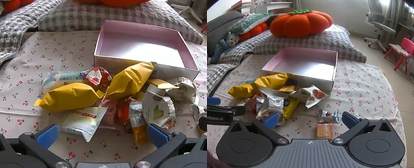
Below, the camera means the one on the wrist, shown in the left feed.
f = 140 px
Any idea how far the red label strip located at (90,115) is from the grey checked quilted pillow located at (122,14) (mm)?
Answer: 365
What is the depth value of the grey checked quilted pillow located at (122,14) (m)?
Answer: 0.43
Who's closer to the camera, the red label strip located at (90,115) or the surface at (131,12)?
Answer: red label strip located at (90,115)
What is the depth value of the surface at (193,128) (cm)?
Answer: 23
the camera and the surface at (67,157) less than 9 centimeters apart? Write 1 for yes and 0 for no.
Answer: 0
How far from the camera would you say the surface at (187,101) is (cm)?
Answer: 24
